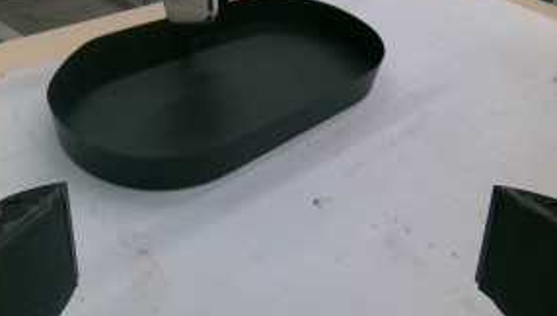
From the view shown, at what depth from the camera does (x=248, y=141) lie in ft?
0.91

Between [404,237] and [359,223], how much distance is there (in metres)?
0.03

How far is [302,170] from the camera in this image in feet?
0.98

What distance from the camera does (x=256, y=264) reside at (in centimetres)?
23.6

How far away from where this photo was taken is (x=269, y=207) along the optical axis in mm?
268

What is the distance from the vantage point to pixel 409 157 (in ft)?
1.08

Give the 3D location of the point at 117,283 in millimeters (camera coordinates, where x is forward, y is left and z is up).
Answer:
(211, 84, -66)

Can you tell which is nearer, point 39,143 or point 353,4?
point 39,143

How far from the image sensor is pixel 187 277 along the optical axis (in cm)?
22.2

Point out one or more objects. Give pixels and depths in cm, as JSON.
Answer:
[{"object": "tray", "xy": [211, 90], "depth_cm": 34.5}]

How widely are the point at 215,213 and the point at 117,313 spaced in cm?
8.2

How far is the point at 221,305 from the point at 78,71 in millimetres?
212

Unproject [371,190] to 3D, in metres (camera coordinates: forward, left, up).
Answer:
(0.296, -0.062, -0.022)

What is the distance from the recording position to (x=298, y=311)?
22.0 centimetres

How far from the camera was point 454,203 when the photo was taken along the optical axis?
302mm

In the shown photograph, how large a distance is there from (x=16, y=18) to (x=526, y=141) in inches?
70.77

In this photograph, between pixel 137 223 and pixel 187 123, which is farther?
pixel 187 123

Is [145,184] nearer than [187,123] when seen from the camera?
Yes
